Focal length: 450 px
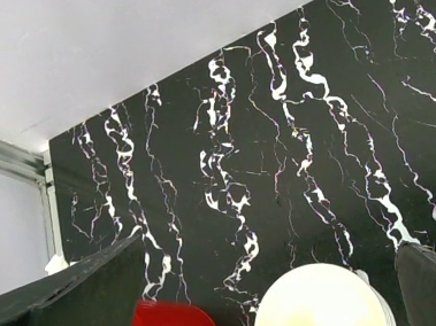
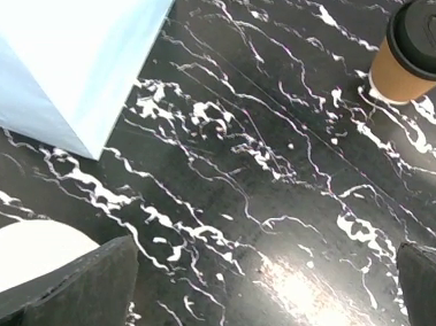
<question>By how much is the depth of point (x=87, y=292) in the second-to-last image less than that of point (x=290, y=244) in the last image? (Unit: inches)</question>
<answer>13.2 inches</answer>
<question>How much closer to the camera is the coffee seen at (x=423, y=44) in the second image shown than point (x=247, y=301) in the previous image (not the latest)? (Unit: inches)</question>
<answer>2.5 inches</answer>
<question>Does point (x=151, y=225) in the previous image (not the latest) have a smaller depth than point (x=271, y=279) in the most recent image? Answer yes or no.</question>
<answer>No</answer>
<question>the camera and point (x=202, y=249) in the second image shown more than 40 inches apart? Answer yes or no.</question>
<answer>No</answer>
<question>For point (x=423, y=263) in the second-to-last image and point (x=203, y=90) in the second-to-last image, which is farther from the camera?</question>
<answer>Point (x=203, y=90) in the second-to-last image</answer>
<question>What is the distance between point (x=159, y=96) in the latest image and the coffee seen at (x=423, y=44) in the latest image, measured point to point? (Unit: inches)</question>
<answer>Approx. 10.5 inches</answer>
